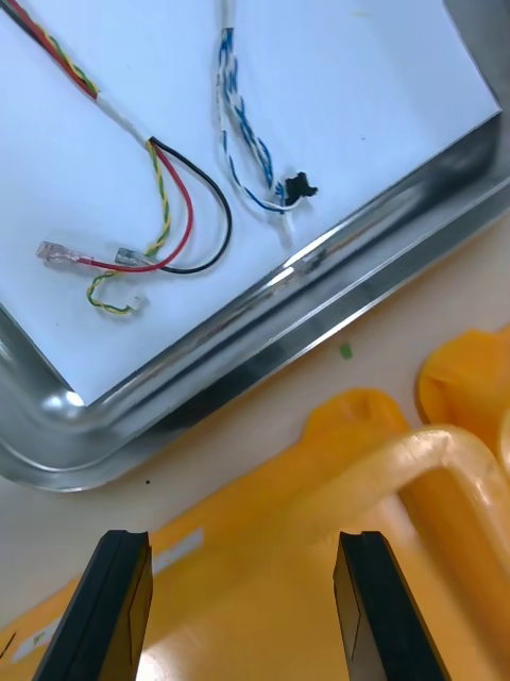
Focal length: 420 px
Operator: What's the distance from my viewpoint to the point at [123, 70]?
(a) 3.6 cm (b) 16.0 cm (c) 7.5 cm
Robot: b
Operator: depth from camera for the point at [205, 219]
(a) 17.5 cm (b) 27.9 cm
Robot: a
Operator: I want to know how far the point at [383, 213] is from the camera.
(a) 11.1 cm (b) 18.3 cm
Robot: b
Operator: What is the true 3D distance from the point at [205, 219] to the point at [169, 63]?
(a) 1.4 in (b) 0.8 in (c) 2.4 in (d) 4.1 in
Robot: c
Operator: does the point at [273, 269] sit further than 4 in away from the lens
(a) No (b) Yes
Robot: b
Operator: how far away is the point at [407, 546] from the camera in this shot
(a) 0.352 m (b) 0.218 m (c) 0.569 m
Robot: b
